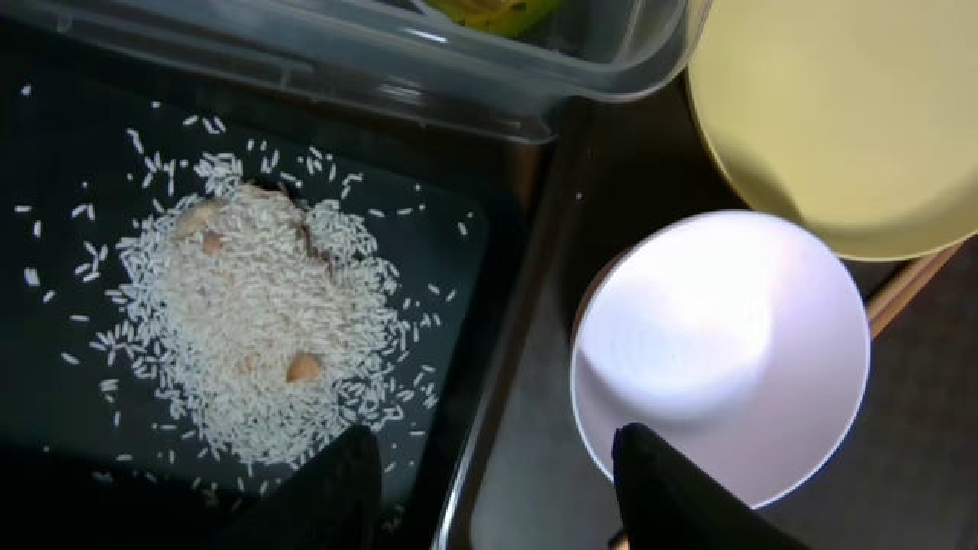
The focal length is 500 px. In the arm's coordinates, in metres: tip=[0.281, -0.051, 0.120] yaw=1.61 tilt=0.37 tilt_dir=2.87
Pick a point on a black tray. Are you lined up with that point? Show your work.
Black tray: pixel (168, 509)
Where the gripper would land: (456, 321)
Gap right in the picture ≈ -0.127 m
Gap up in the picture ≈ -0.084 m
Picture right, in the arm's axes = (cos(yaw), sin(yaw)) = (cos(1.61), sin(1.61)) = (-0.039, 0.999)
Picture up, in the arm's axes = (-sin(yaw), cos(yaw)) = (-0.999, -0.039)
Move = gap right × picture right + gap up × picture up = -0.127 × (-0.039, 0.999) + (-0.084) × (-0.999, -0.039) = (0.089, -0.124) m
Target = tip + move = (0.281, -0.051) + (0.089, -0.124) = (0.370, -0.175) m
Distance to move = √(0.089² + (-0.124)²) = 0.153 m
Lined up (within 0.02 m)? 0.153 ≥ 0.02, so no
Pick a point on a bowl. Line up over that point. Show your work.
Bowl: pixel (722, 350)
Where the gripper would land: (456, 321)
Gap right in the picture ≈ 0.125 m
Gap up in the picture ≈ -0.015 m
Picture right, in the arm's axes = (cos(yaw), sin(yaw)) = (cos(1.61), sin(1.61)) = (-0.039, 0.999)
Picture up, in the arm's axes = (-sin(yaw), cos(yaw)) = (-0.999, -0.039)
Move = gap right × picture right + gap up × picture up = 0.125 × (-0.039, 0.999) + (-0.015) × (-0.999, -0.039) = (0.010, 0.125) m
Target = tip + move = (0.281, -0.051) + (0.010, 0.125) = (0.291, 0.074) m
Distance to move = √(0.010² + 0.125²) = 0.125 m
Lined up to begin with (within 0.02 m)? 0.125 ≥ 0.02, so no
